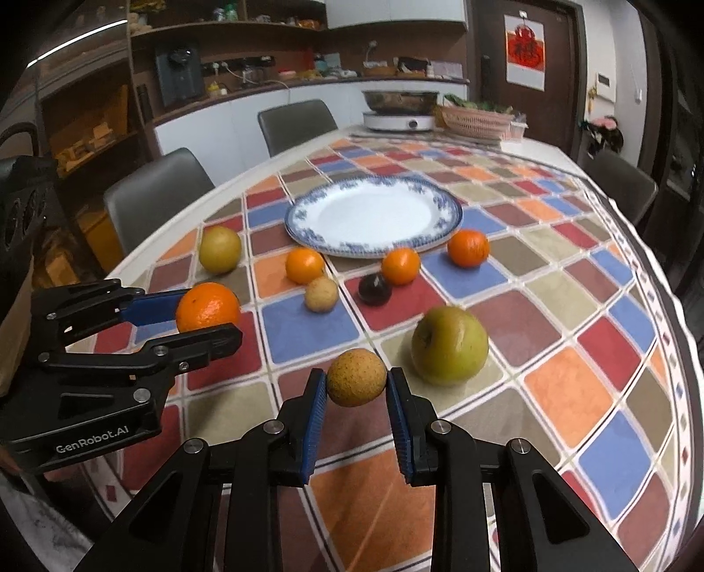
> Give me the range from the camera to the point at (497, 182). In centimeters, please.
41.1
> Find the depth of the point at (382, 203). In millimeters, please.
347
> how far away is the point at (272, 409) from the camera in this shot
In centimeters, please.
16.3
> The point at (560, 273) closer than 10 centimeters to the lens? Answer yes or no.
No.
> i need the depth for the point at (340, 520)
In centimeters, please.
11.2
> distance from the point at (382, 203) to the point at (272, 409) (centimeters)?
28.9
